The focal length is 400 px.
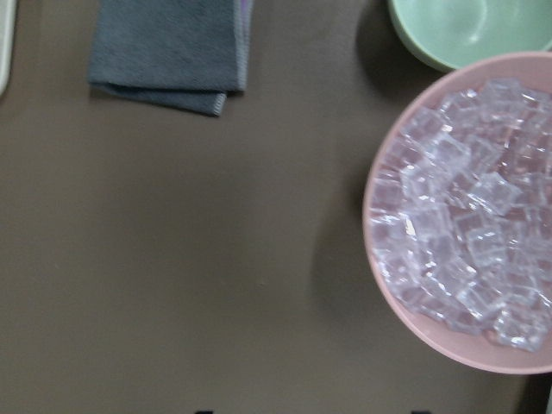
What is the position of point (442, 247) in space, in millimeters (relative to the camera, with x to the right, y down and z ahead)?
(112, 28, 271)

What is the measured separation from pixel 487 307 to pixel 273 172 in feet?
0.622

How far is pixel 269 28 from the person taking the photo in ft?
1.100

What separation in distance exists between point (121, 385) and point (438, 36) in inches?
15.75

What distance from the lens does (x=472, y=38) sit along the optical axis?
1.072 ft

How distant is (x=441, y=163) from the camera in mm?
270

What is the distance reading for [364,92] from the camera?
33.6 cm

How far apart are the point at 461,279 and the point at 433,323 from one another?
0.036 metres

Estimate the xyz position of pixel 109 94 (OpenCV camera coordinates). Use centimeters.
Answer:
(-14.2, -9.4, 33.8)

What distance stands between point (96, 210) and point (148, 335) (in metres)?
0.117

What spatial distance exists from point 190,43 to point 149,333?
0.812 feet

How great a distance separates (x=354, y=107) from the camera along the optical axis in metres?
0.337

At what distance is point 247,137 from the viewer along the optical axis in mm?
339

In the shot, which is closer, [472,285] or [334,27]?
[472,285]

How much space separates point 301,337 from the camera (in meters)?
0.345

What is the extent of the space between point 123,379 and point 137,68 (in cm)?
26.5

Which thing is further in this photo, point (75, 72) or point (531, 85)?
point (75, 72)

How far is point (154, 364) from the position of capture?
13.67 inches

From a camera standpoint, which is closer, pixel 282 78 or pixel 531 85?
pixel 531 85

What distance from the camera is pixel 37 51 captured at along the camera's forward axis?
13.27 inches

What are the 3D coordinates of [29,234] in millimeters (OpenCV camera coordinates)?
(-213, 25, 344)
